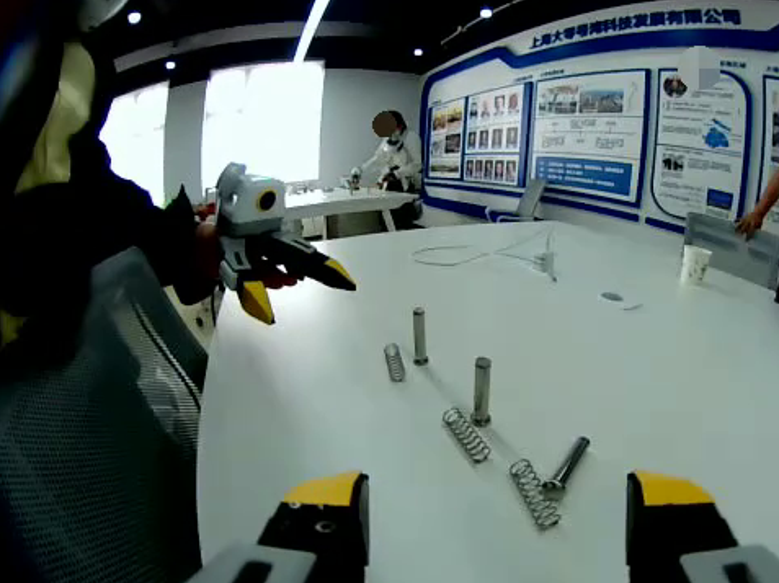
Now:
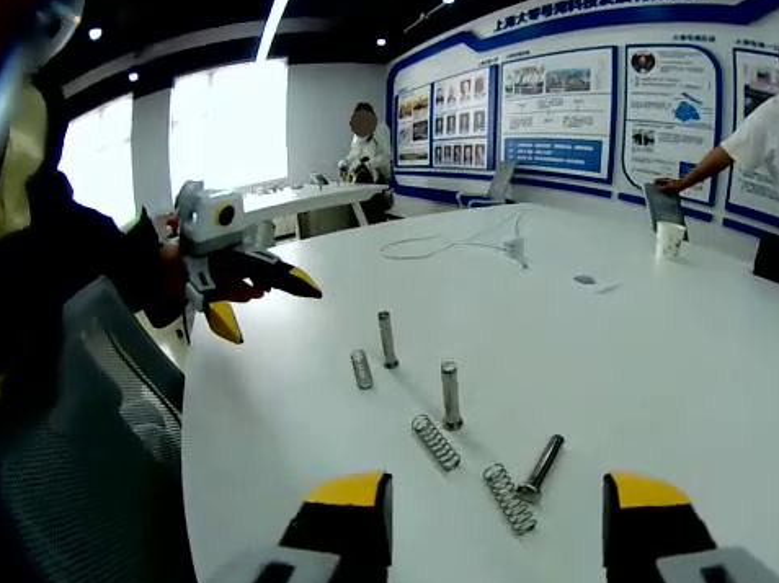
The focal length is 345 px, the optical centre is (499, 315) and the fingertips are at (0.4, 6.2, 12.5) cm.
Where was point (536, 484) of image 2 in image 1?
[561, 481]
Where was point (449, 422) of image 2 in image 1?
[477, 418]
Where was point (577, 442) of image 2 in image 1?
[599, 446]
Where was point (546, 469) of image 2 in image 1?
[571, 468]
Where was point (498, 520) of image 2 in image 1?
[522, 514]
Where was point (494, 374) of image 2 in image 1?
[520, 378]
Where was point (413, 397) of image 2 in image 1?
[441, 393]
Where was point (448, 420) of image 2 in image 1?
[476, 416]
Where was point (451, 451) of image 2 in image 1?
[482, 444]
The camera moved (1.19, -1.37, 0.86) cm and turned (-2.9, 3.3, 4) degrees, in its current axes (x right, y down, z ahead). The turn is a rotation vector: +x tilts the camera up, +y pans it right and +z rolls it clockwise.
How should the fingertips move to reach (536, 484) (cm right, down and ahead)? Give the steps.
In image 1: (561, 481)
Lens distortion: noticeable, but triangulation still works here
With the camera's turn undone = (561, 481) rotated by (2.9, -3.3, -4) degrees = (550, 455)
Parallax in y = 455 - 484 = -29 px
Pixels from centre = 455 - 315 = 140 px
Depth = (focal length * move down - pixels from centre * move ahead) / parallax = (345 * (-1.37) - 140 * 0.86) / (-29) = (-472.65 - 120.4) / (-29) = -593.05 / (-29) = 20.4 cm
Right of the camera: about 2.4 cm
Down from the camera: about 10.9 cm
From the fingertips = (right, down, depth) - fingertips = (2.4, 10.9, 20.4) - (0.4, 6.2, 12.5) = (2.0, 4.7, 7.9) cm
Between the fingers? no
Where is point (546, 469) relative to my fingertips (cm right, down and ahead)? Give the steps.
In image 1: (571, 468)
Lens distortion: small
With the camera's turn undone = (571, 468) rotated by (2.9, -3.3, -4) degrees = (559, 442)
Parallax in y = 442 - 469 = -27 px
Pixels from centre = 442 - 315 = 127 px
Depth = (focal length * move down - pixels from centre * move ahead) / parallax = (345 * (-1.37) - 127 * 0.86) / (-27) = (-472.65 - 109.22) / (-27) = -581.87 / (-27) = 21.6 cm
Right of the camera: about 3.2 cm
Down from the camera: about 10.4 cm
From the fingertips = (right, down, depth) - fingertips = (3.2, 10.4, 21.6) - (0.4, 6.2, 12.5) = (2.8, 4.2, 9.1) cm
Between the fingers? no
